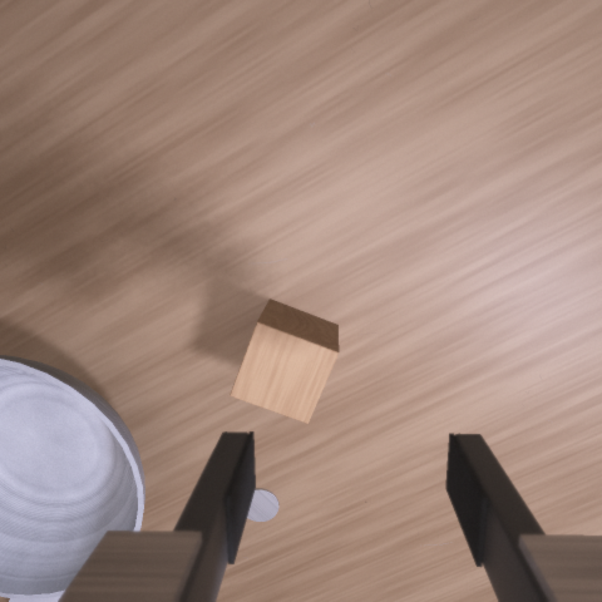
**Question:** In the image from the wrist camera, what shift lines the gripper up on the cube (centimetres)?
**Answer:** 2.7 left; 0.4 up

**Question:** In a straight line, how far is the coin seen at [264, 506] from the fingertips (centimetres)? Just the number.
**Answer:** 16.8

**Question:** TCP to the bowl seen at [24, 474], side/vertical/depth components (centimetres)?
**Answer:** 19.2 left; 8.4 down; 11.6 forward

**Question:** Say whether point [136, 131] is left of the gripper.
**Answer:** yes

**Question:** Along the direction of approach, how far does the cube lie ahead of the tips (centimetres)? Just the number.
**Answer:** 7.4

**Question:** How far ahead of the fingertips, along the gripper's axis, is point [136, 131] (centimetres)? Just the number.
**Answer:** 10.8

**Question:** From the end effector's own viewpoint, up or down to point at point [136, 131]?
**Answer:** up

